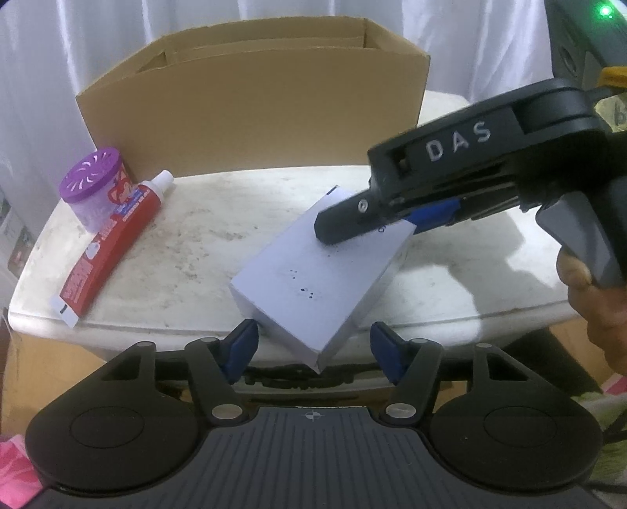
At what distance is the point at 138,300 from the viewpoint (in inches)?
6.99

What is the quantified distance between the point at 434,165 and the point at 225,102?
0.182 meters

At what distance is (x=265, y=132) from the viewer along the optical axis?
0.225 meters

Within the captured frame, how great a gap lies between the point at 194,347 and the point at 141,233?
0.165 m

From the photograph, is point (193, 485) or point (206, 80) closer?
point (193, 485)

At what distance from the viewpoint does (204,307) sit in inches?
6.91

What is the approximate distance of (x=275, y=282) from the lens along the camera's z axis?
0.440 feet

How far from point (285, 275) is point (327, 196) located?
6.1 centimetres

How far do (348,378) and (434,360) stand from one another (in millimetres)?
92

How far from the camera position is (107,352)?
0.565 ft

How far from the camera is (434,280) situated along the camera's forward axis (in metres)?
0.186

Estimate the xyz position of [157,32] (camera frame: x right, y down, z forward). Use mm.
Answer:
(-293, -432, 375)

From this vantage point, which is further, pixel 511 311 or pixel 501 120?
pixel 511 311

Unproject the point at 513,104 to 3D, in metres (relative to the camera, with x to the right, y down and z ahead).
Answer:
(0.060, -0.046, 0.063)

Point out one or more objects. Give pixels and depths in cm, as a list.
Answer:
- purple-lidded jar [92,188]: 18.0 cm
- red toothpaste tube [106,243]: 18.4 cm
- table [204,243]: 20.5 cm

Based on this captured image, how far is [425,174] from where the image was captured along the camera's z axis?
8.4 cm

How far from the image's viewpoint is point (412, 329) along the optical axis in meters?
0.167
